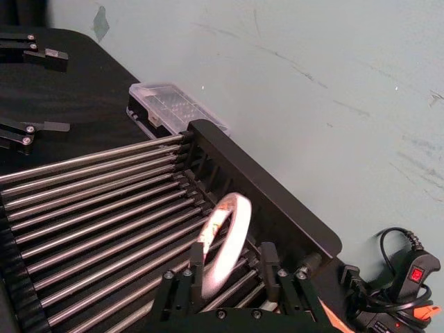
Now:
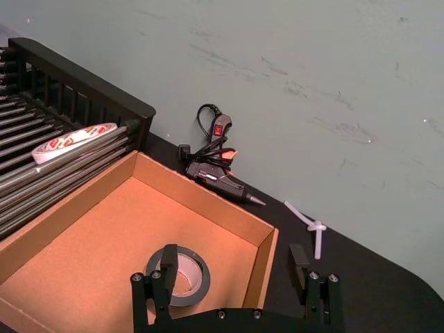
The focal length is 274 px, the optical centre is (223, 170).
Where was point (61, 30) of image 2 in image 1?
[233, 102]
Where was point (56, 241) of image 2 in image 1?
out of view
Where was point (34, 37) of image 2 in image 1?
[204, 103]
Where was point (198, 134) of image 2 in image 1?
[374, 254]
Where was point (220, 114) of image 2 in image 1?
[423, 251]
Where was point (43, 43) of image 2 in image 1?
[211, 110]
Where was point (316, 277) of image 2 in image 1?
on the gripper
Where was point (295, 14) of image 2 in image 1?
out of view
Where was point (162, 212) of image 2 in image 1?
out of view
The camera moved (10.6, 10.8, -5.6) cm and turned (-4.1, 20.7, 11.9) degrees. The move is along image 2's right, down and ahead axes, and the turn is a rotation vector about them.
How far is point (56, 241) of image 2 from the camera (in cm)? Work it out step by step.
Same point in image 1: out of view, so can't triangulate
Estimated depth ≈ 25.3 cm
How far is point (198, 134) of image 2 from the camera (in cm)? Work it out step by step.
Same point in image 1: (374, 254)
Lens distortion: small
With the camera's turn undone = (374, 254) rotated by (4.1, -20.7, -11.9) degrees = (271, 205)
Shift in x = 271 - 198 = 73 px
Pixels from centre = 271 - 223 = 48 px
Depth = (focal length × move right - pixels from centre × move ahead) / shift = (274 × 10.6 - 48 × (-5.6)) / 73 = (2904.4 - (-268.8)) / 73 = 3173.2 / 73 = 43.5 cm
